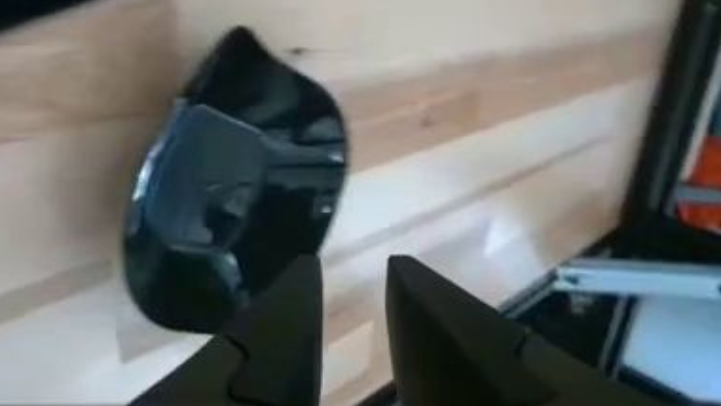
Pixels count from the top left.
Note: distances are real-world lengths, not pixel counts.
The Euclidean distance from point (655, 270) to point (680, 42) measures 18.0 cm.
Point (566, 145) and point (243, 139) are 29.6 cm apart.
The depth of point (680, 42) is 49.8 cm.
Between point (566, 145) and point (589, 348), the more distant from the lens is point (589, 348).
